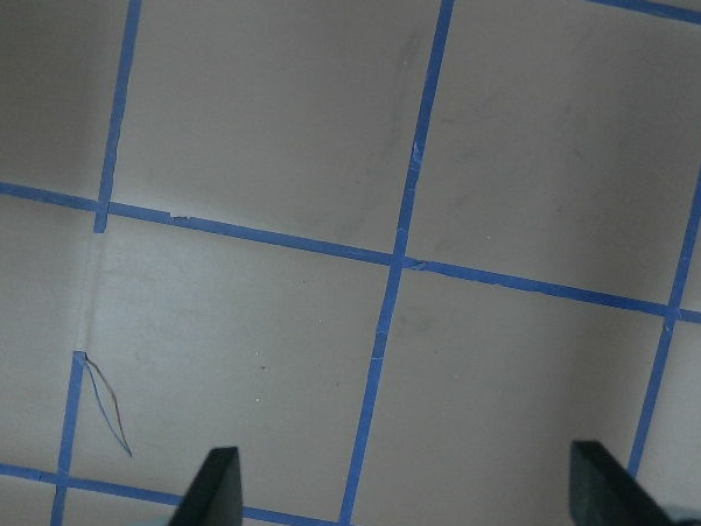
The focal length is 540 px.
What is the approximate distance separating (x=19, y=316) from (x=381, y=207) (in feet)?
1.038

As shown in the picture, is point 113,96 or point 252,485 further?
point 252,485

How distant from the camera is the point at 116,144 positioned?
0.442 metres

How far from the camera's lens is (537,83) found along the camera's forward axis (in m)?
0.436

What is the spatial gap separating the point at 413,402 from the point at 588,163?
24.7 cm

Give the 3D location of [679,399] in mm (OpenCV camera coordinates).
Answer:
(284, 118, 462)

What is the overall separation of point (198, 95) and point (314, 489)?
34.5 centimetres

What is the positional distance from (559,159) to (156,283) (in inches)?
13.69

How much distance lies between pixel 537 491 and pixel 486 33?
0.390m

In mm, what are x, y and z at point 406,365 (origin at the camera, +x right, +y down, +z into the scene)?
(48, 87, 460)

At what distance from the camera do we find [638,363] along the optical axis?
459mm

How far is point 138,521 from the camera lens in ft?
1.560

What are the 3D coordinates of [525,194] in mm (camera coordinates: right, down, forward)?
(144, -57, 445)

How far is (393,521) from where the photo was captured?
18.68 inches

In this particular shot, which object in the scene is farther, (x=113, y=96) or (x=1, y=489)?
(x=1, y=489)

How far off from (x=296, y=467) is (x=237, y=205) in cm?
22.9

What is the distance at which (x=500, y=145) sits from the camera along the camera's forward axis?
1.447ft

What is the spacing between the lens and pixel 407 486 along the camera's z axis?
47.1cm

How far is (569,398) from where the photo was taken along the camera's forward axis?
1.516 ft

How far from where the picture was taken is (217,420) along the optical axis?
0.466 m
